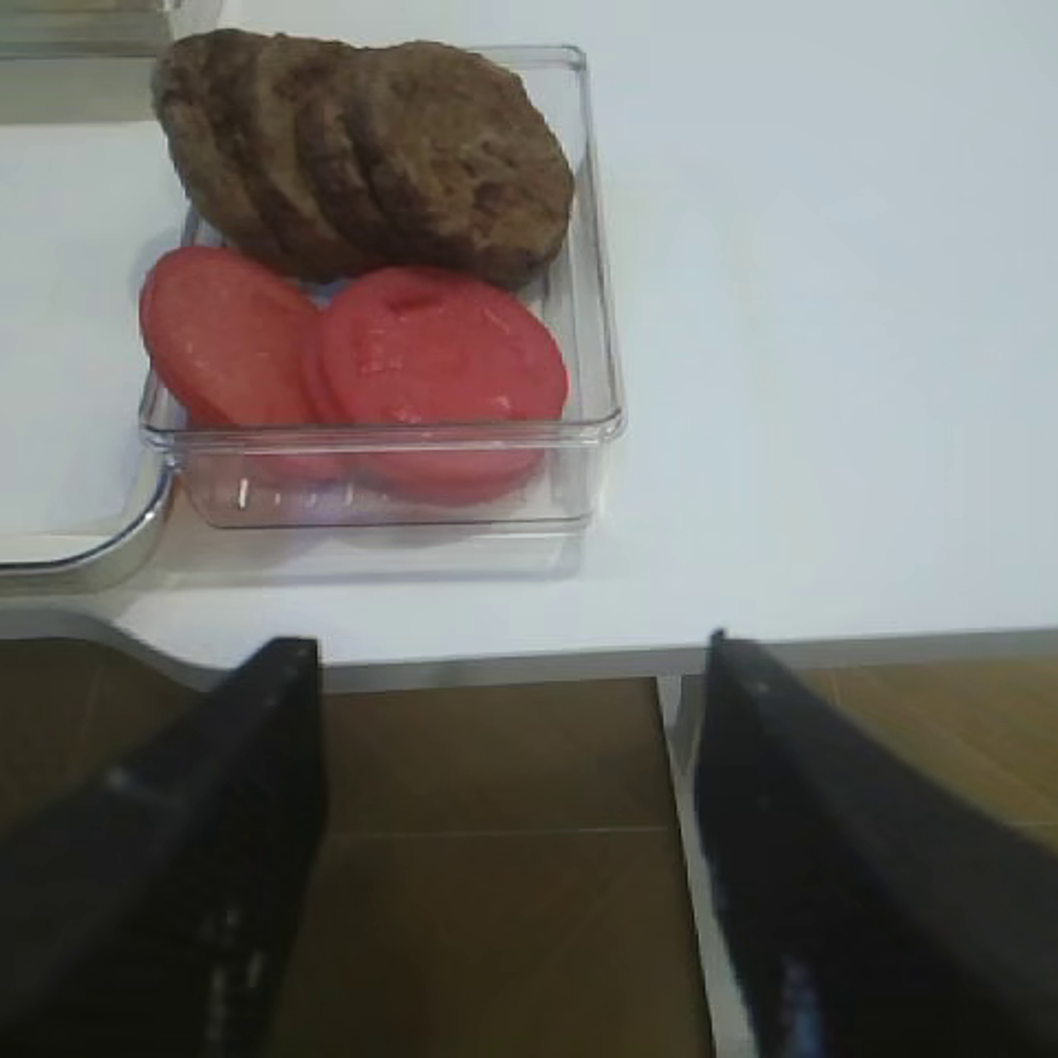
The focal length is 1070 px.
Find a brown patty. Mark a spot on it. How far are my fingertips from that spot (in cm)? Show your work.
Where the fingertips would meet: pixel (511, 716), depth ~ 12.2 cm
Brown patty: pixel (468, 170), depth ~ 36.4 cm
Ahead = object depth - fingertip depth = 36.4 - 12.2 = 24.2 cm
Right of the fingertips ~ -1.5 cm
Down from the fingertips ~ -13.5 cm
Straight-line distance = sqrt(ahead**2 + right**2 + down**2) = sqrt(24.2**2 + (-1.5)**2 + (-13.5)**2) = 27.8 cm
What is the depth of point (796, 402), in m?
0.362
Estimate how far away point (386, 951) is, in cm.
103.2
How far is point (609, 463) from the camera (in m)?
0.345
